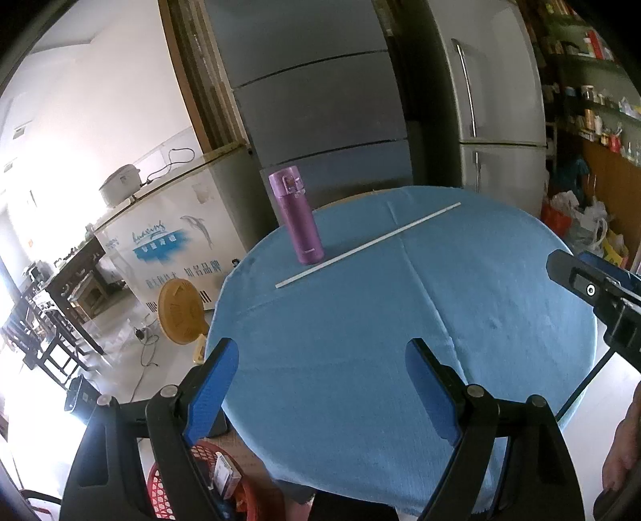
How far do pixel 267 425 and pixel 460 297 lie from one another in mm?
362

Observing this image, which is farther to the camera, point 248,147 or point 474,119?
point 248,147

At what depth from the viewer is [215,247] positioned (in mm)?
1133

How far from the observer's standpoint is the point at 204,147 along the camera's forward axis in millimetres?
1350

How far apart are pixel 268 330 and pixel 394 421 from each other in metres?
0.26

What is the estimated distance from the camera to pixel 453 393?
70 millimetres

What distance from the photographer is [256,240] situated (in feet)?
4.06

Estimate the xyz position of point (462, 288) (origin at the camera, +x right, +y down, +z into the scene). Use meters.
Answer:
(0.252, 0.024, 0.381)

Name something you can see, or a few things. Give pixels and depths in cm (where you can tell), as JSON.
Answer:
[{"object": "red mesh basket", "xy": [160, 497]}, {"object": "rice cooker", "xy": [120, 184], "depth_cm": 98.5}, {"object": "dark wooden table", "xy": [76, 272]}, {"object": "purple flask", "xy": [297, 218], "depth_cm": 49.1}, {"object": "long thin white stick", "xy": [366, 245], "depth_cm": 55.6}, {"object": "blue cloth", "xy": [460, 340], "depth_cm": 30.7}]

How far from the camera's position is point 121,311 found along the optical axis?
6.118 ft

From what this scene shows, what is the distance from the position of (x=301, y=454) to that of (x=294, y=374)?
4.92 inches

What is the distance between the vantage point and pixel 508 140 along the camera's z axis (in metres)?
0.66

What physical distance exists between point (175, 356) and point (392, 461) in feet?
4.66

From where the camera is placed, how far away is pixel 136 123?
1.20 meters

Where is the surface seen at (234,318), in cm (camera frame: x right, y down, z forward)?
(-17.0, 8.6, 46.9)

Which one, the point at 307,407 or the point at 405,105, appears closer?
the point at 307,407

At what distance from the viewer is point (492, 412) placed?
2.26 inches

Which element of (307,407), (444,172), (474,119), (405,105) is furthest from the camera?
(405,105)
